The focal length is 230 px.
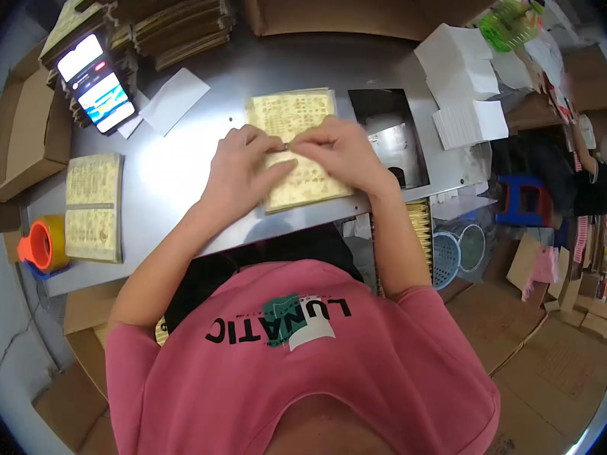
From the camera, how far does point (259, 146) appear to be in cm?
25.4

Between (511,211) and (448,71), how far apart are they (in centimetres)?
170.5

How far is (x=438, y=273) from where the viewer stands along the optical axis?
0.98 m

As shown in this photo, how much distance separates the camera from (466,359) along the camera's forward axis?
159 millimetres

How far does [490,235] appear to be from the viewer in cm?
127.9

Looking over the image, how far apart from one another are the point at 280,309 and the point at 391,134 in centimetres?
43.9

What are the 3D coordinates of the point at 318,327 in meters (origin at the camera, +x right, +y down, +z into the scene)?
(0.016, 0.105, 0.230)

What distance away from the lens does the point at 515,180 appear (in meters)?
1.28

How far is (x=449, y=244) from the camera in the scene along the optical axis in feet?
3.30

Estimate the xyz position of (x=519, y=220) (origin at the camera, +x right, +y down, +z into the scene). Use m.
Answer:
(1.762, -0.061, 1.292)

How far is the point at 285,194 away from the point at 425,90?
397 mm

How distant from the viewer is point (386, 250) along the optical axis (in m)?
0.30

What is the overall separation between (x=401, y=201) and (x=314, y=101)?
181mm

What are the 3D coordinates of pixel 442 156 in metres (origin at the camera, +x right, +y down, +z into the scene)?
(0.303, -0.157, 0.429)

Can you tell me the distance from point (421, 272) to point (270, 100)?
32.3 centimetres

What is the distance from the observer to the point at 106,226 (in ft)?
0.84

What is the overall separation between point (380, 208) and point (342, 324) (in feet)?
0.49

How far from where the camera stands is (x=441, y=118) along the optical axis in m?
0.32
